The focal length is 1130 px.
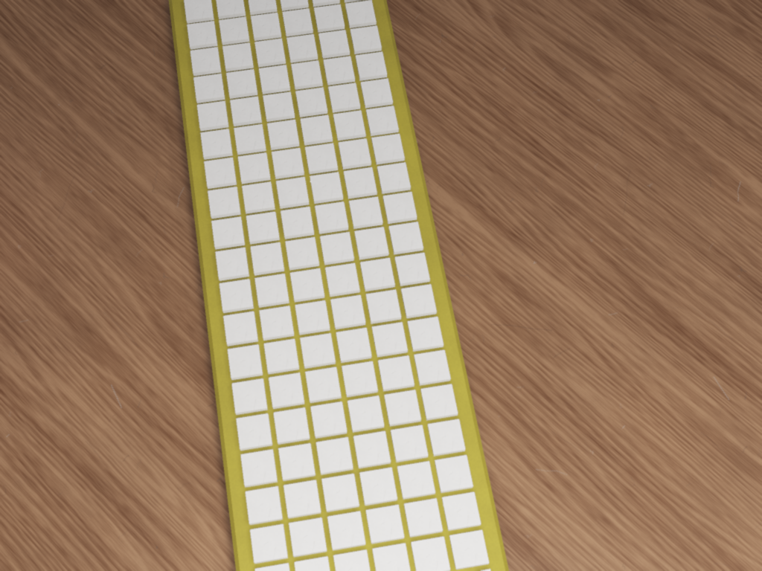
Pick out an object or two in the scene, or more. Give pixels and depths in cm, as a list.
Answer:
- keyboard (327, 296): 60.4 cm

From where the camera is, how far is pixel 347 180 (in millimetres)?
630

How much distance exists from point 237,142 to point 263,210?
45 millimetres

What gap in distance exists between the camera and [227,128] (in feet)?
2.121

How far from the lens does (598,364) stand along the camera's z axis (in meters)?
0.605

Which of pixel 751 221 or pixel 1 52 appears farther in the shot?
pixel 1 52

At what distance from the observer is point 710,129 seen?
2.185ft

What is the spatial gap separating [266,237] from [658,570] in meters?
0.266

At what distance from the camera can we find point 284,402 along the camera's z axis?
577 mm

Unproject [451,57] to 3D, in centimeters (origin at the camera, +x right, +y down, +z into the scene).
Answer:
(4.3, -13.8, 68.5)

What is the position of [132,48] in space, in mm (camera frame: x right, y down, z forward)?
(-150, -143, 685)

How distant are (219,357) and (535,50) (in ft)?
0.890

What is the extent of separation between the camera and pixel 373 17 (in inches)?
26.60

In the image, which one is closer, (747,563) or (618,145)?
(747,563)

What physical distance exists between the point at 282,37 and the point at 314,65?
0.030m

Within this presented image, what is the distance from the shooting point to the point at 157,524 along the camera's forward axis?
22.34 inches

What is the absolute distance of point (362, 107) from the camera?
2.143ft

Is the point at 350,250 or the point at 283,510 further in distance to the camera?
the point at 350,250
